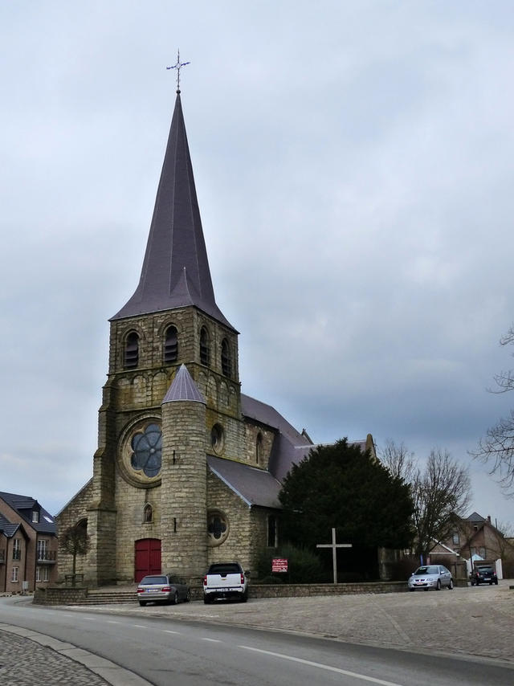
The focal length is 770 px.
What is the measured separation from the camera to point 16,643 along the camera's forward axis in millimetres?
13289

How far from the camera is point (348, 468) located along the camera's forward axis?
38000mm

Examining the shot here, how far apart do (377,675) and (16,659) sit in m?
5.13

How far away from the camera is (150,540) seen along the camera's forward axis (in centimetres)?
3778

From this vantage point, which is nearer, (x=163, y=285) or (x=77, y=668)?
(x=77, y=668)

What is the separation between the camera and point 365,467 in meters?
37.8

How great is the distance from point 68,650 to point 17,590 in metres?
52.1

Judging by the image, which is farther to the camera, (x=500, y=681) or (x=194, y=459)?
(x=194, y=459)

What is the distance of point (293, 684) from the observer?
868 cm

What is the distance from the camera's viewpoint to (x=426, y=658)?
11.7 metres

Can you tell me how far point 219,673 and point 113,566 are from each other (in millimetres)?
29883

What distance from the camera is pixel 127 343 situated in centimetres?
4131

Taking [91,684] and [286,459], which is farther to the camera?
[286,459]

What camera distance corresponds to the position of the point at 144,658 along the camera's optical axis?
36.9ft

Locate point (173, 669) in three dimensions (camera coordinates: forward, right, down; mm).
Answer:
(10078, -1090, 4283)

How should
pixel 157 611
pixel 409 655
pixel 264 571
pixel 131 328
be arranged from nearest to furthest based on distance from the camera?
pixel 409 655 → pixel 157 611 → pixel 264 571 → pixel 131 328

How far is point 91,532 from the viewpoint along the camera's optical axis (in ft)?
123

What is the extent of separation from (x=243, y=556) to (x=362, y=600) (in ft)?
35.6

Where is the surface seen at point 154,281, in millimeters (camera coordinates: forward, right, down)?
(42656, -5685, -3411)

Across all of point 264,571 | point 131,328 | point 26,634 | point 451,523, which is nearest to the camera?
point 26,634

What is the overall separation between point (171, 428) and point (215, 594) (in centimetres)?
1046

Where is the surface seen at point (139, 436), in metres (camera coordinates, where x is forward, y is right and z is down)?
(39.53, -6.05, 4.81)

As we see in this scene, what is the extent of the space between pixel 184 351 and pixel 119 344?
4.26 meters
